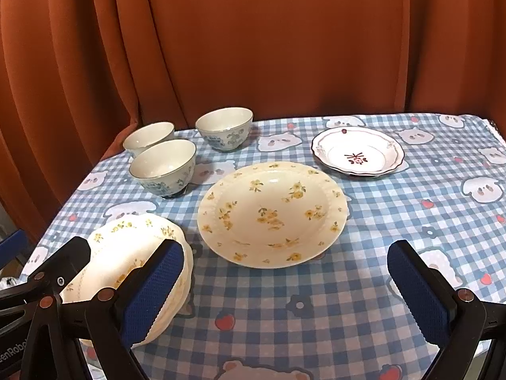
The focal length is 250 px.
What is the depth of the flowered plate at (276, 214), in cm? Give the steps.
Actual size ≈ 20.3 cm
Opposite edges: (199, 229), (345, 200)
Apparent size = sqrt((345 - 199)^2 + (229 - 200)^2) = 149 px
Depth = focal length * actual size / apparent size = 250 * 20.3 / 149 = 34.1 cm
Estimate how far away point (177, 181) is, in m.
0.368
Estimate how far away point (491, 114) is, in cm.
57.1
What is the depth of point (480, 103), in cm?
59.7
